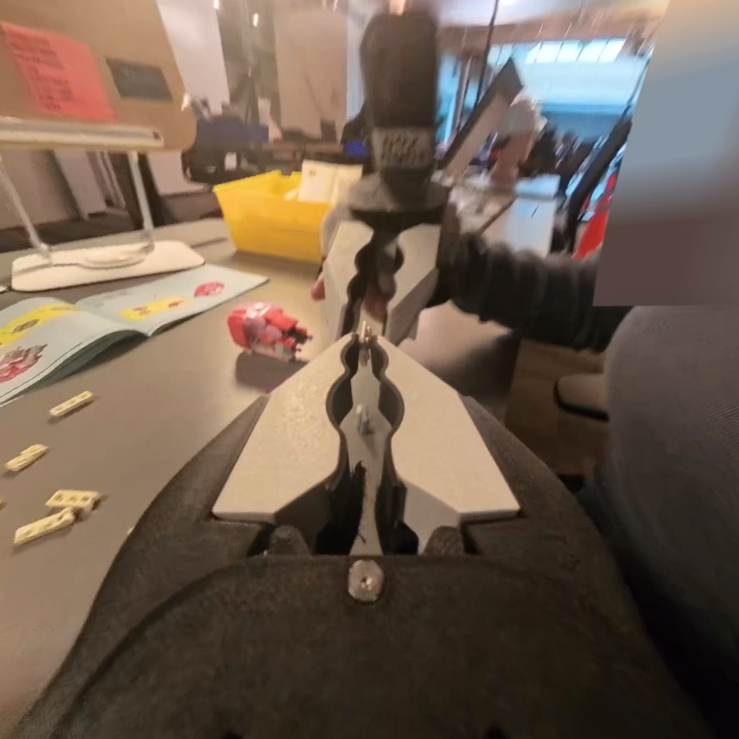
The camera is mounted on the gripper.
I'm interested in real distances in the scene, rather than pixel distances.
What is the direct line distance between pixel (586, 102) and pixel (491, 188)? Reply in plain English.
The vector from pixel (586, 102) to pixel (491, 188) has a length of 4519 millimeters.
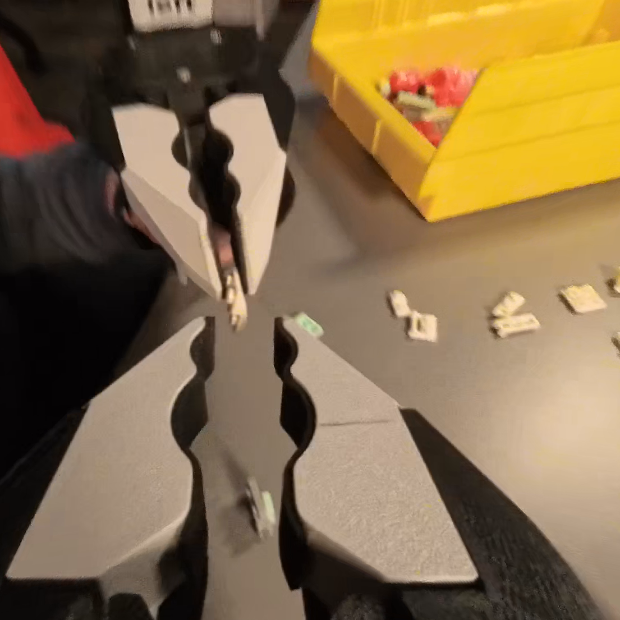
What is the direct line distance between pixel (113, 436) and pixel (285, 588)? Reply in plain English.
The vector from pixel (113, 436) to pixel (285, 588) has a length of 130 millimeters.
